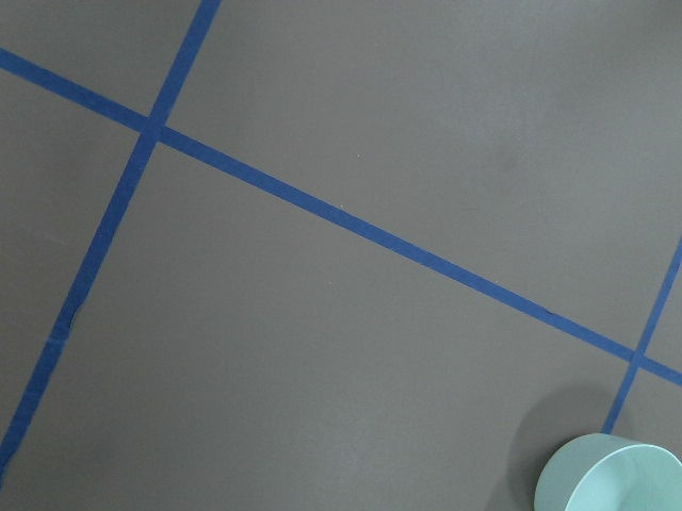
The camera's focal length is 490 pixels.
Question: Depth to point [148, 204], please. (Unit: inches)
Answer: 11.5 inches.

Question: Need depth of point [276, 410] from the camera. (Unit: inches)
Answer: 12.8 inches.

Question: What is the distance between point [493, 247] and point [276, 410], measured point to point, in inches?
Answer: 7.4 inches.

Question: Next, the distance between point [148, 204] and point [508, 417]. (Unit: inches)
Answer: 11.6 inches.

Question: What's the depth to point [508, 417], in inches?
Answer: 14.6 inches.

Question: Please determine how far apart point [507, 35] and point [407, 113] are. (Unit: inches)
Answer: 3.6 inches.

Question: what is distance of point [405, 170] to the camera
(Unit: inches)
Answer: 13.1 inches.

